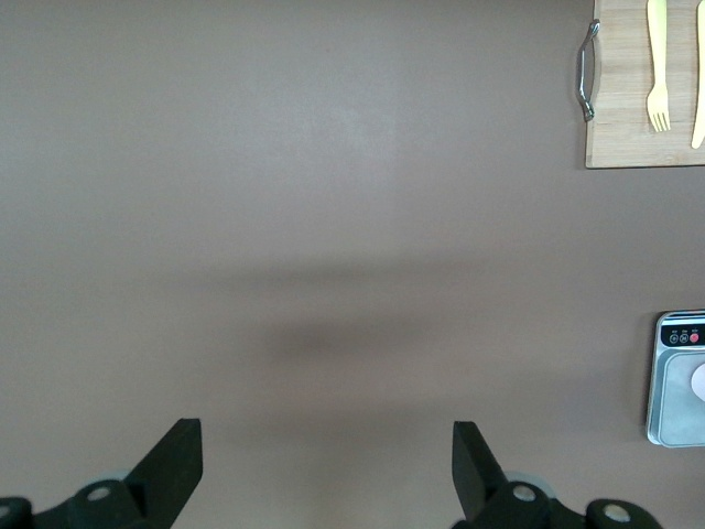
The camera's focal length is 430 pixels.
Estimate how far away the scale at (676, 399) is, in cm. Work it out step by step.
True size ≈ 19.7 cm
Edge pixels: (675, 312), (675, 446)
Apparent size = 446 - 312 = 134 px
Distance from the camera = focal length × true size / apparent size = 430 × 19.7 / 134 = 63.2 cm
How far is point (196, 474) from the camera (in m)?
0.147
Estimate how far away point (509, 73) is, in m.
0.535
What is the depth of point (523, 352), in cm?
60.6
